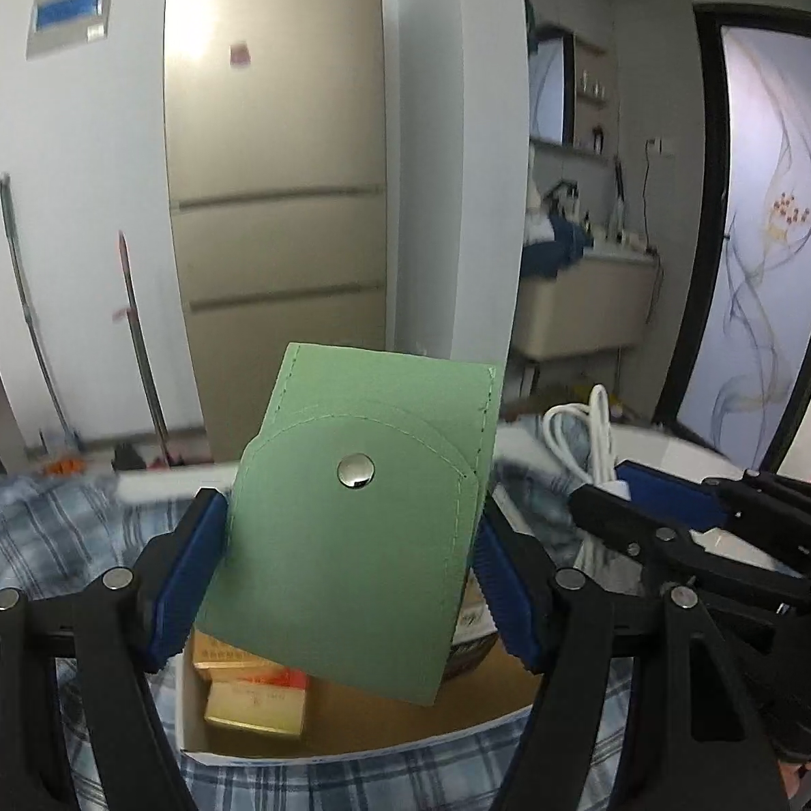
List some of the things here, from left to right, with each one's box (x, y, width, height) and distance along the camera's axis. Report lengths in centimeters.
- open cardboard box: [175, 642, 365, 124], 19.2 cm
- small yellow box: [192, 631, 93, 50], 19.0 cm
- small yellow box: [204, 670, 104, 69], 18.3 cm
- blue cloth: [491, 415, 99, 152], 34.0 cm
- blue cloth: [520, 212, 73, 66], 117.6 cm
- white charging cable: [541, 384, 99, 210], 13.3 cm

